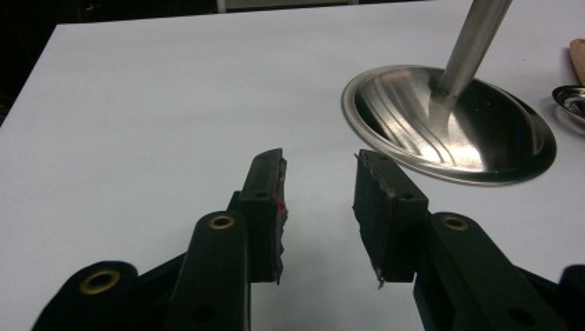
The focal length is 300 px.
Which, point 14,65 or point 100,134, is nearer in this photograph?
point 100,134

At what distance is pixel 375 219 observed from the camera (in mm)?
85

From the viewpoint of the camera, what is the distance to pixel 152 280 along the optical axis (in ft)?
0.211

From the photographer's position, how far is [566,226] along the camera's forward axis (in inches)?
6.05

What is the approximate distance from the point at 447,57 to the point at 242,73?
0.207 meters

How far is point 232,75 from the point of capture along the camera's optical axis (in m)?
0.256

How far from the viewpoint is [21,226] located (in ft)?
0.464

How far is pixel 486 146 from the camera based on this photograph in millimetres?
189

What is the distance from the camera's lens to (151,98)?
22.6 centimetres

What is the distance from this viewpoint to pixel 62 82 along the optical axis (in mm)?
237

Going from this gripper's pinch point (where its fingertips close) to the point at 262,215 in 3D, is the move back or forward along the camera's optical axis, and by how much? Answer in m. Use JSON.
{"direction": "back", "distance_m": 0.036}

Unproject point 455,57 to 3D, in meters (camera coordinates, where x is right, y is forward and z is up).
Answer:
(0.107, 0.194, 0.071)

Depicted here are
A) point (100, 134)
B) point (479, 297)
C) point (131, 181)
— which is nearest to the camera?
point (479, 297)

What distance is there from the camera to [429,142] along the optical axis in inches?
7.53

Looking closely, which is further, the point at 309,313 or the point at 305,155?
the point at 305,155

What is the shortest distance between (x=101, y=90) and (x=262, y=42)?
158 millimetres

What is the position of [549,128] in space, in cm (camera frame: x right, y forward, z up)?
(18.0, 20.8, 2.6)

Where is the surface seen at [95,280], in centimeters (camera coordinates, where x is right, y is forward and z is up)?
(-3.7, 5.6, -2.2)

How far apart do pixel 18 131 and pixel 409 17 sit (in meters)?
0.415

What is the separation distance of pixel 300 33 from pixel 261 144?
0.631 feet

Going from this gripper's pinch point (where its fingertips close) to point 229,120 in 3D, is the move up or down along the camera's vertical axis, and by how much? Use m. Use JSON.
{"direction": "up", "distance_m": 0.034}

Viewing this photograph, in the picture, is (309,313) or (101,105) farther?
(101,105)

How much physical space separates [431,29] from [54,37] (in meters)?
0.409

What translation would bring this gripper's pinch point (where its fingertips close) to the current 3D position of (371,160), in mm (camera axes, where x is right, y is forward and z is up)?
(15, -17, 4)

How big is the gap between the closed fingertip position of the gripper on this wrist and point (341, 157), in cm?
7.7

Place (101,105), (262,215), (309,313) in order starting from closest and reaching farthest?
(262,215) < (309,313) < (101,105)

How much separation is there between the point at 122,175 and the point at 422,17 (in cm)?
39.6
